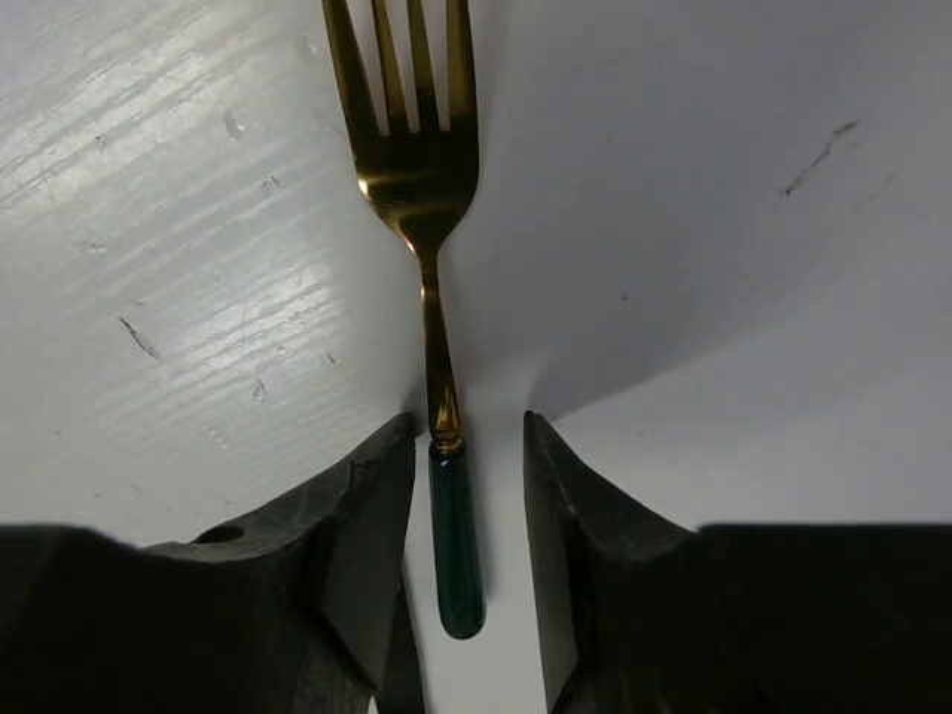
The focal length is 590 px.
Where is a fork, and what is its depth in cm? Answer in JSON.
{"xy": [418, 177], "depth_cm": 10.9}
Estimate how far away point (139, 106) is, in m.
0.101
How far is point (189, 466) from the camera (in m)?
0.149
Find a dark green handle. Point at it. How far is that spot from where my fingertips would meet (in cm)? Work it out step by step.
Where the fingertips would meet: at (467, 426), depth ~ 14.9 cm
Dark green handle: at (461, 598), depth ~ 17.1 cm
Ahead = object depth - fingertip depth = 17.1 - 14.9 = 2.2 cm
Right of the fingertips ~ -0.2 cm
Down from the fingertips ~ 5.4 cm
Total distance = sqrt(ahead**2 + right**2 + down**2) = sqrt(2.2**2 + (-0.2)**2 + 5.4**2) = 5.8 cm
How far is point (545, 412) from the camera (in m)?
0.148
